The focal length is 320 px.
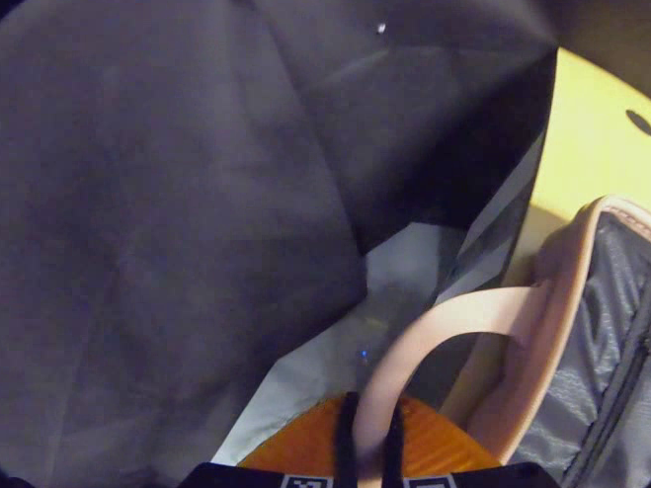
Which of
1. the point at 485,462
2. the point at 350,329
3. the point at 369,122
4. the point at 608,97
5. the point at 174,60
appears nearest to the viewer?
the point at 485,462

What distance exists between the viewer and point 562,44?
1.002 ft

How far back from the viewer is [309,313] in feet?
2.249

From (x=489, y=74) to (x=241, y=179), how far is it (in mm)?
439

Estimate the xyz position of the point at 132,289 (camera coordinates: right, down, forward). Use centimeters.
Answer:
(-24.0, 6.0, 33.8)

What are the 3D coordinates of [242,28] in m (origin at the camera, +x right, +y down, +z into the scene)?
(-0.090, -0.229, 0.227)

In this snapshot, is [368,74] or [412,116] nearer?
[368,74]

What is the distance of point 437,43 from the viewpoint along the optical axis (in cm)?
36.1

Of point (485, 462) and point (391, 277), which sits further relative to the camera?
point (391, 277)

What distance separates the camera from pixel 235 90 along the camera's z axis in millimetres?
274

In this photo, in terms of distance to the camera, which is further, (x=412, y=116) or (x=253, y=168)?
(x=412, y=116)

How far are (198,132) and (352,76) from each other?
0.224 meters

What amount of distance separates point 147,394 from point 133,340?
6.02 inches

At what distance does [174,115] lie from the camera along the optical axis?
0.817 feet

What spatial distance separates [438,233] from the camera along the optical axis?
1.030 meters

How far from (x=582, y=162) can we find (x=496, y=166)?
1.651 feet

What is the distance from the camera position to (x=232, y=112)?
0.948ft

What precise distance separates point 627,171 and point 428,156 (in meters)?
0.420

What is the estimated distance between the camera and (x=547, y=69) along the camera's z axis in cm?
37.1

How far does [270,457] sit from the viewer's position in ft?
0.250

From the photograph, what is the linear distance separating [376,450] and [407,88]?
1.671ft

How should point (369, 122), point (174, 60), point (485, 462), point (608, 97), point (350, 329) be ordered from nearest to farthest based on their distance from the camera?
point (485, 462)
point (174, 60)
point (608, 97)
point (369, 122)
point (350, 329)

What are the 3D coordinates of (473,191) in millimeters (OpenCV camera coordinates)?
(390, -165, 781)
